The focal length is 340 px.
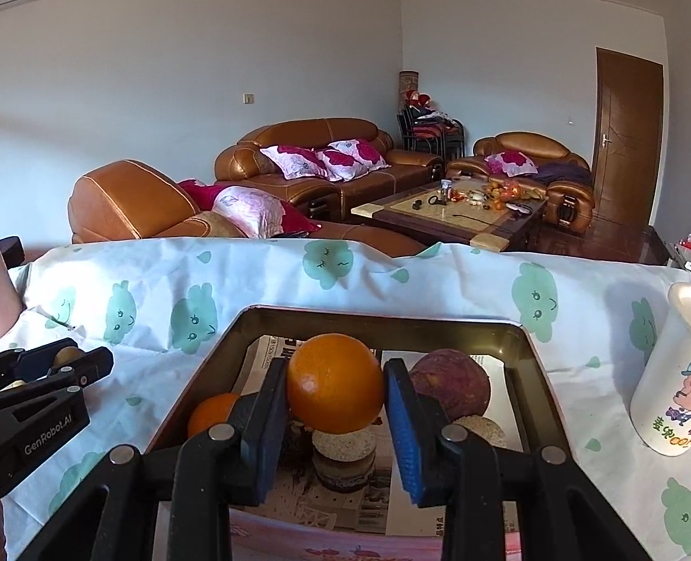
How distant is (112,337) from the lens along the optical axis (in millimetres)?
264

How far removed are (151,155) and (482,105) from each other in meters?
3.71

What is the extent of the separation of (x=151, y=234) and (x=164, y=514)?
1101 millimetres

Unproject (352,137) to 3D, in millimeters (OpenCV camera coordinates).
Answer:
(74, -1433, 3181)

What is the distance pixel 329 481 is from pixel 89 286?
310mm

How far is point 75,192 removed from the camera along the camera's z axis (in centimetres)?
122.0

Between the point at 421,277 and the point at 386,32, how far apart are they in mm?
4602

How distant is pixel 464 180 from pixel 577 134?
227.6 centimetres

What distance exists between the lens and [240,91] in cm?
241.3

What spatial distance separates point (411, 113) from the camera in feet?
12.36

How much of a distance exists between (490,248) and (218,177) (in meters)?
2.09

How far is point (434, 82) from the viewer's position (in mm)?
3809

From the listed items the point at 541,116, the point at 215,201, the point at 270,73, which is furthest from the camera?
the point at 541,116

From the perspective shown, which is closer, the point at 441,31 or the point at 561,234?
the point at 561,234

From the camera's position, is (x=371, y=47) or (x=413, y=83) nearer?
(x=371, y=47)

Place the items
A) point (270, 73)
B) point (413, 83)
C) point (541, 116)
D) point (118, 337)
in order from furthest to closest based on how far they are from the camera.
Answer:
point (413, 83) → point (541, 116) → point (270, 73) → point (118, 337)

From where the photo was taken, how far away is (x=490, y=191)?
74.41 inches

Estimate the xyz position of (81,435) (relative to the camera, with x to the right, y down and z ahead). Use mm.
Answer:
(-186, 111, 166)

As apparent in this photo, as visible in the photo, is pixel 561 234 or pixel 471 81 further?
pixel 471 81

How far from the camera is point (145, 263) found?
289mm

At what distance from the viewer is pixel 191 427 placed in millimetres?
153

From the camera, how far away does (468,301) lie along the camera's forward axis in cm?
24.4

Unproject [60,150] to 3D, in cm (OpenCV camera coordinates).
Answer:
(-182.3, -84.7, 147.4)
